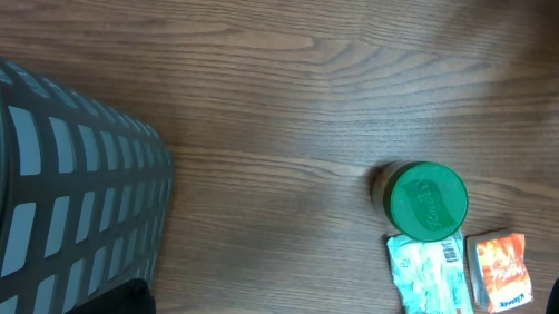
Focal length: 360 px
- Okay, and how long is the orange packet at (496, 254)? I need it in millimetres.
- Around 76 millimetres, longest side.
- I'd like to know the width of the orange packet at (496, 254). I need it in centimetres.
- That'd be about 5.3 centimetres.
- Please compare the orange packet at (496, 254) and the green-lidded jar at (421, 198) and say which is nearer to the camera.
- The green-lidded jar is nearer the lens.
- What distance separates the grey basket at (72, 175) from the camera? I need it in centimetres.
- The camera is 15.6 centimetres from the grey basket at (72, 175).
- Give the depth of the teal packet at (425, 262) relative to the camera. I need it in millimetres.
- Roughly 357 millimetres from the viewpoint.
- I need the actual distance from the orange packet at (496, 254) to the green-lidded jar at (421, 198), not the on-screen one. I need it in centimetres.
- Looks like 12.6 centimetres.
